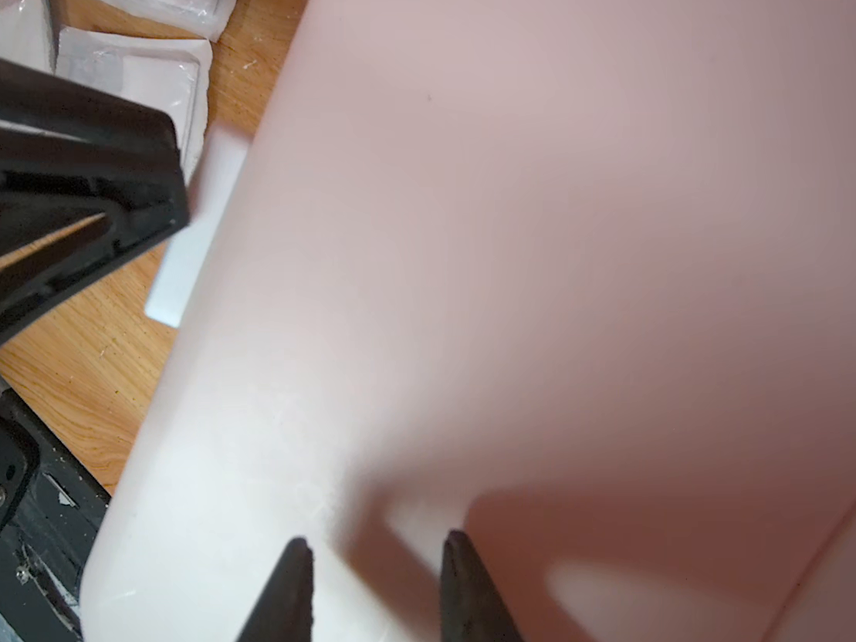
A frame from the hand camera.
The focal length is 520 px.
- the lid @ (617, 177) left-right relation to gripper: right
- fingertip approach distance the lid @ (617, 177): 25 mm
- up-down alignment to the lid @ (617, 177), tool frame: up: 61 mm
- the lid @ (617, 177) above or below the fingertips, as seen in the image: above
